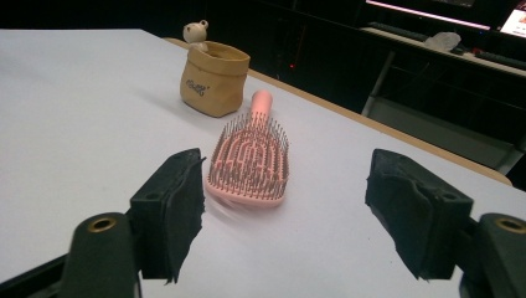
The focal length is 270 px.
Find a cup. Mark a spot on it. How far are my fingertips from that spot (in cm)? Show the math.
Where the fingertips would meet: pixel (283, 164), depth ≈ 11.2 cm
Cup: pixel (212, 77), depth ≈ 32.3 cm
Forward = object depth - fingertip depth = 32.3 - 11.2 = 21.1 cm
Right of the fingertips ≈ -6.8 cm
Down from the fingertips ≈ -9.2 cm
Straight-line distance = √(forward² + right² + down²) = √(21.1² + (-6.8)² + (-9.2)²) = 24.0 cm
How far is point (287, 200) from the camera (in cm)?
24.5
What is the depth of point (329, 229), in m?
0.225
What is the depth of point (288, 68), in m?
2.028
